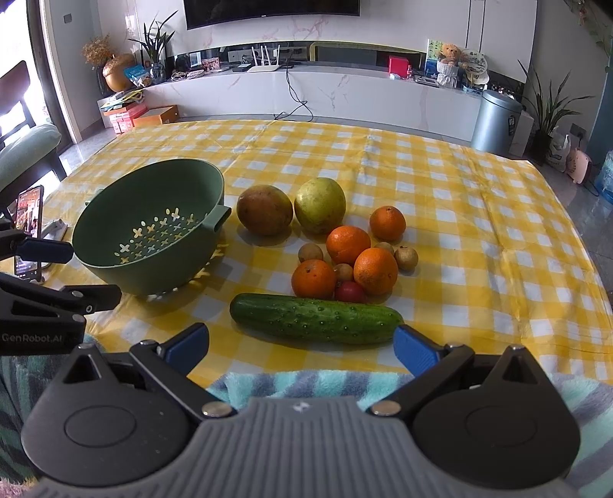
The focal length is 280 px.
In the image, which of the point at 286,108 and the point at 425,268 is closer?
the point at 425,268

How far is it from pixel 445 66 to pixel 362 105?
627mm

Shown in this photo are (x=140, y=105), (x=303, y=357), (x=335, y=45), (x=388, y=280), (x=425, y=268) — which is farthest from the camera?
(x=140, y=105)

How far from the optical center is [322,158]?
487mm

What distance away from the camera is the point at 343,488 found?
3.3 centimetres

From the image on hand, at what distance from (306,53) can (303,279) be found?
197.4 cm

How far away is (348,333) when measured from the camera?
234 mm

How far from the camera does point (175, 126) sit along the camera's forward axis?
0.662 m

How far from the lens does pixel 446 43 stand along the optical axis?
4.140 ft

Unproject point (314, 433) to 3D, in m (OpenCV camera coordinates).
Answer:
(0.002, 0.032, 0.046)

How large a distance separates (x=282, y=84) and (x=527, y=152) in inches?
67.34

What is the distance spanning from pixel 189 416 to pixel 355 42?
2.061m

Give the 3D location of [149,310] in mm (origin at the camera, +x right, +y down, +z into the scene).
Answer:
(-165, 56, 277)

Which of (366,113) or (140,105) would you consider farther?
(140,105)

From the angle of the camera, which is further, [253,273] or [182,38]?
[182,38]

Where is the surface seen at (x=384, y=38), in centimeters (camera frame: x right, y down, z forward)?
(53.2, -141.7, 138.9)

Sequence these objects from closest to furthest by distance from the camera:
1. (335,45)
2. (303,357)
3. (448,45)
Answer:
(303,357) → (448,45) → (335,45)

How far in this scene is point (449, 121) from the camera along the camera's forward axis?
1458mm

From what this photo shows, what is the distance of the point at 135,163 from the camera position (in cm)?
53.1

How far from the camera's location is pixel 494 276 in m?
0.295

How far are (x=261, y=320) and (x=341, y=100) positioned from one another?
170.1 cm

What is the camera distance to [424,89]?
1370 millimetres

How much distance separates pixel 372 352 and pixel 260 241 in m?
0.186
